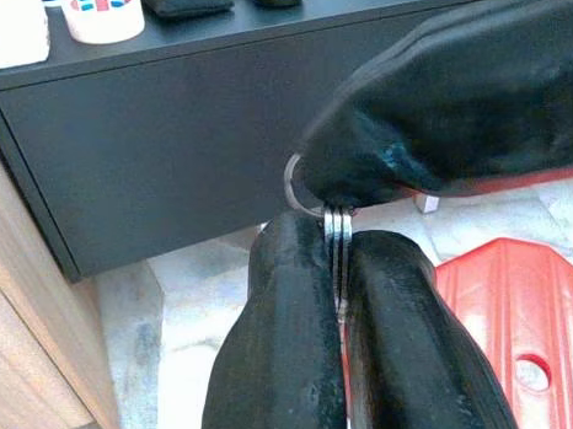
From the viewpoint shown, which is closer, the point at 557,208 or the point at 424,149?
the point at 424,149

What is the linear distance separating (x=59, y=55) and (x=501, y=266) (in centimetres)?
53.8

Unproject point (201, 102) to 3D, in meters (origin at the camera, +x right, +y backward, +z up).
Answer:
(-0.113, -0.661, 0.148)

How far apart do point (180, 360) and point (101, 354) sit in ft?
0.483

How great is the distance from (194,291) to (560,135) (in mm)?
1015

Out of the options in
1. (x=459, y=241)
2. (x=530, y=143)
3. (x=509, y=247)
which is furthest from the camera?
(x=459, y=241)

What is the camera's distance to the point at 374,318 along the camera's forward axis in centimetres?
6.7

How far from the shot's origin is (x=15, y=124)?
57.6 cm

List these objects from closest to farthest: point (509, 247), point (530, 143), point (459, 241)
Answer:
1. point (530, 143)
2. point (509, 247)
3. point (459, 241)

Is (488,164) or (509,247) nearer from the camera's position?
(488,164)

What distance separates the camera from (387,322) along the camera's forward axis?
6.5cm

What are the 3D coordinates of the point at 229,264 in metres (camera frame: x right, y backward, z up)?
(-0.126, -1.095, -0.109)

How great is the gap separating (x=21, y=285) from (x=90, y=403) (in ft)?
0.788

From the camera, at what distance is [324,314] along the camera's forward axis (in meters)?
0.065

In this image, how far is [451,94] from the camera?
0.241 feet

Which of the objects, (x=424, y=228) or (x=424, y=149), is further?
(x=424, y=228)

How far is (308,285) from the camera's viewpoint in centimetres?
7.0

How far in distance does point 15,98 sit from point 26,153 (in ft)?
0.234

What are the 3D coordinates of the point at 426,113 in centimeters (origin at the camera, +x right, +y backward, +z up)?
(2.2, -7.7, 1.6)

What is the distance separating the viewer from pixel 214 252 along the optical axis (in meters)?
1.121

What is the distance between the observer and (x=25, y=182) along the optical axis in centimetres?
62.7

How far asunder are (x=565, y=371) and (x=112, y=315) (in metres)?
0.835

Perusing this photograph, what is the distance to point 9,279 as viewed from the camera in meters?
0.507
